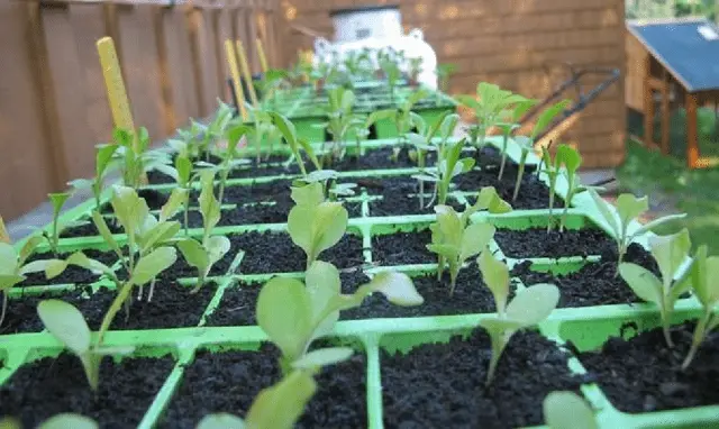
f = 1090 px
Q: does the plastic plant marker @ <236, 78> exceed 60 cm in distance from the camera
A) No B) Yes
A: B
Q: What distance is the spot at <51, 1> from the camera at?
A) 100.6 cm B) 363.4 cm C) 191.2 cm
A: A
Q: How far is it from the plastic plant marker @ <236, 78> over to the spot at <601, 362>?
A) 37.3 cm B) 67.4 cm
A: B
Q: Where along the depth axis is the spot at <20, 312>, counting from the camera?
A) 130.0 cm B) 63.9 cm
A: B
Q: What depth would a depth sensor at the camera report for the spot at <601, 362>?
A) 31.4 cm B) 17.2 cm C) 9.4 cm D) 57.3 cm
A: D
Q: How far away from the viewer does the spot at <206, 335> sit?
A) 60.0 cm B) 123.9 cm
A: A
